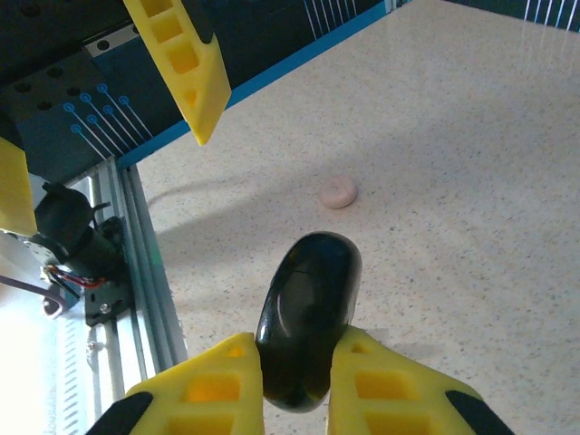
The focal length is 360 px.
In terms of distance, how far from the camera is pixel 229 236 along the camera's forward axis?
50.1cm

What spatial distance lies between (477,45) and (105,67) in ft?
2.185

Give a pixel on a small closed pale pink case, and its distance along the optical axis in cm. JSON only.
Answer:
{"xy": [337, 190], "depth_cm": 46.0}

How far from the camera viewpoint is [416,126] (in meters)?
0.515

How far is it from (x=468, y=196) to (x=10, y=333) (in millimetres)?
668

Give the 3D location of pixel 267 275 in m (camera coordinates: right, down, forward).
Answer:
(-0.029, 0.067, 0.438)

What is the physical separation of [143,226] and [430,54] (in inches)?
22.42

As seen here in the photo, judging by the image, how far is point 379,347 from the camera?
80 mm

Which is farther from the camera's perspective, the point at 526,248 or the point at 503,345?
the point at 526,248

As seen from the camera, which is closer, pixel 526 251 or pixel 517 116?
pixel 526 251

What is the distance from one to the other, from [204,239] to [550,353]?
0.416 metres

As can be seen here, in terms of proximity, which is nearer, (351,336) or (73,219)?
(351,336)

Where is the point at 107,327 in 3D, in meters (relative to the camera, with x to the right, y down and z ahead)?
(-0.246, 0.142, 0.471)

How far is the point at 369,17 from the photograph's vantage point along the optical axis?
2.680ft

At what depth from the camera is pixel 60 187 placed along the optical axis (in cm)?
45.3

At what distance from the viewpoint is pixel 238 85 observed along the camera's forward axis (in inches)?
31.37

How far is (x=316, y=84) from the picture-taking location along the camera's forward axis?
674 millimetres

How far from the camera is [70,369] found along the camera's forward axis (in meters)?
0.447
